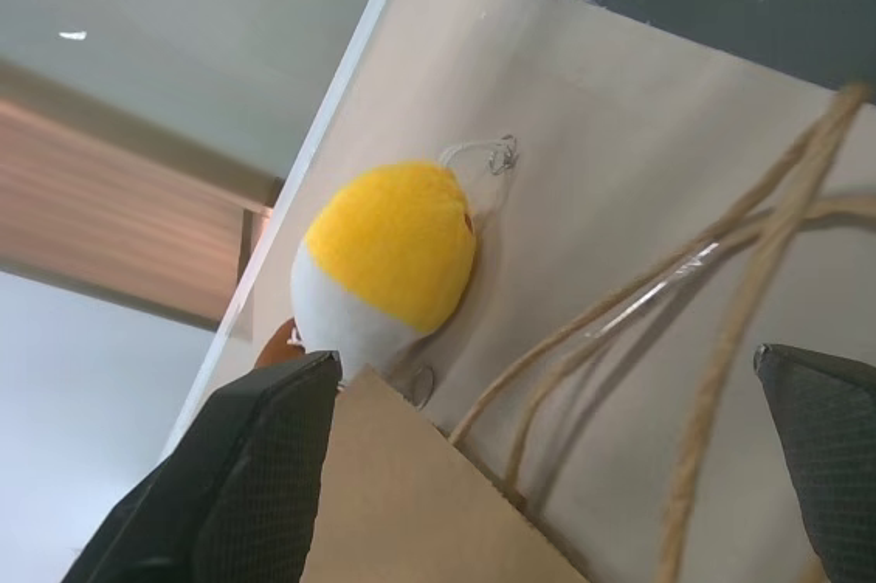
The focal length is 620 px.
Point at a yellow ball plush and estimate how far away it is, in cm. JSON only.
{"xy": [383, 259], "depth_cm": 23.0}
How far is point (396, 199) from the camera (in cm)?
23.5
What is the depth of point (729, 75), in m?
0.167
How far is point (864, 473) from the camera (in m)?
0.073
